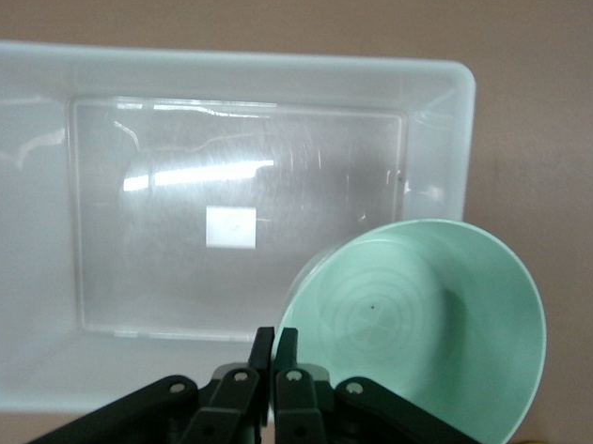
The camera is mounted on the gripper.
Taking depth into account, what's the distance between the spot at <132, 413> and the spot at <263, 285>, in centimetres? 24.2 centimetres.
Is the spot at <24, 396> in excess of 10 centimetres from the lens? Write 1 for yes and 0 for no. 1
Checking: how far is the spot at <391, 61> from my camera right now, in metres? 0.218 metres.
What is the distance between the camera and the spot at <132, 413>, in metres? 0.098 metres.
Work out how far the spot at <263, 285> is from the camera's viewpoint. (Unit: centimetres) 33.9 centimetres.
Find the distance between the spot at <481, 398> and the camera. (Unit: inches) 6.5 inches.
